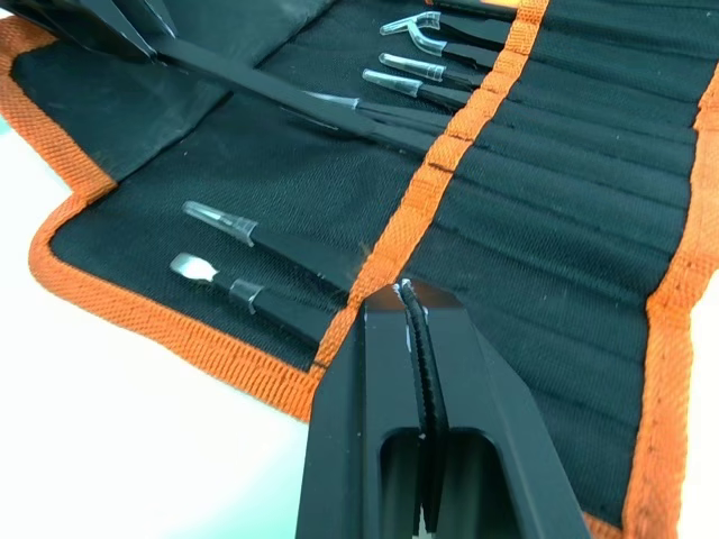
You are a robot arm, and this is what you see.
(1) Distance of the spot at pixel (x=549, y=256) from the lens?
Solution: Around 10.9 cm.
(2) Checking: how far is the spot at pixel (x=617, y=147) from my camera right now?
Solution: Around 13.0 cm.
(3) Less than 8 cm between the lens and the spot at pixel (x=690, y=62)? True or false?
Solution: False.
(4) What's the distance from my viewpoint to the spot at pixel (x=93, y=163)?
Solution: Around 13.6 cm.
